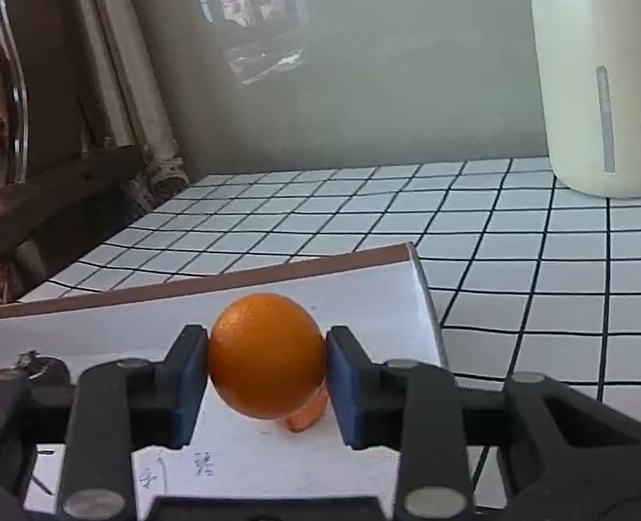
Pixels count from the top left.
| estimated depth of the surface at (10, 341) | 15 inches |
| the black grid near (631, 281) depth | 12 inches |
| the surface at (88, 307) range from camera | 14 inches |
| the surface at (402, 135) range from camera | 24 inches |
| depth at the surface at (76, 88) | 26 inches |
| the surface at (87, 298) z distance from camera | 14 inches |
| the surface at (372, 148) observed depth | 25 inches |
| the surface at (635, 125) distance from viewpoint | 15 inches |
